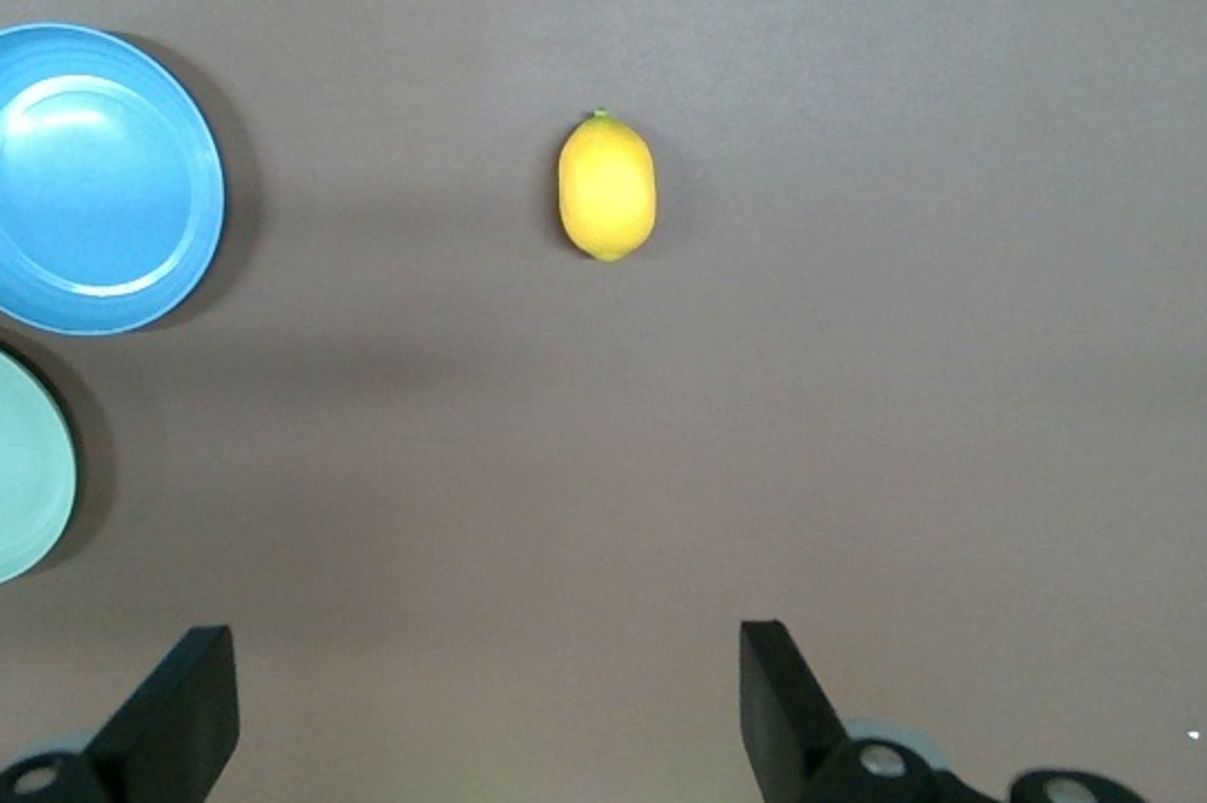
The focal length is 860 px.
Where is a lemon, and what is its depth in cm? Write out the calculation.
Location: (609, 165)
Edge pixels: (607, 114), (607, 260)
Apparent size = 260 - 114 = 146 px
Physical size ~ 8.9 cm
Depth = focal length * physical size / apparent size = 860 * 8.9 / 146 = 52.4 cm
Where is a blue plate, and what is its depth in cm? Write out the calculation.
Location: (65, 163)
Edge pixels: (67, 25), (67, 333)
Apparent size = 333 - 25 = 308 px
Physical size ~ 19.7 cm
Depth = focal length * physical size / apparent size = 860 * 19.7 / 308 = 55.0 cm
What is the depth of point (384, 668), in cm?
64.9
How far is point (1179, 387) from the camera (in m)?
0.59
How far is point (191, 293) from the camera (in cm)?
58.4
